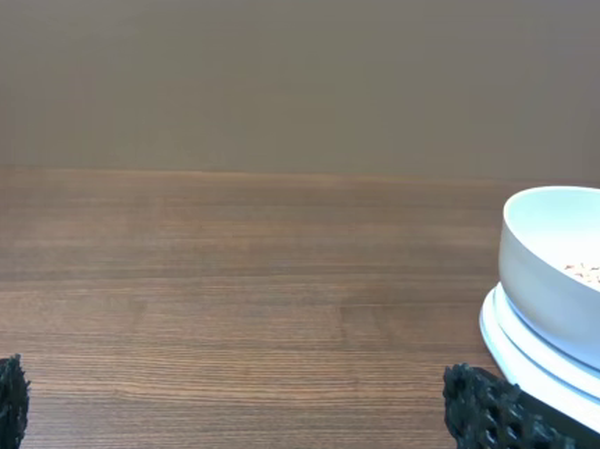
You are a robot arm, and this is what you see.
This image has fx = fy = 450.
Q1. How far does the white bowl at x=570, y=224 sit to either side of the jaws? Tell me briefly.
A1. Just about 25.7 cm right.

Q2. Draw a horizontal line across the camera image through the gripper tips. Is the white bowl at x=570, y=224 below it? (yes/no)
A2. No.

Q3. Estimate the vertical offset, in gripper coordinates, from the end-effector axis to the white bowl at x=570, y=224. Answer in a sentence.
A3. Move 8.4 cm down.

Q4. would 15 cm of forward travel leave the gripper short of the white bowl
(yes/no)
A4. Yes

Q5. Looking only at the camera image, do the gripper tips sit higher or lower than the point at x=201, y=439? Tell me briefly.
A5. In the camera image, the gripper tips appear higher than the point at x=201, y=439.

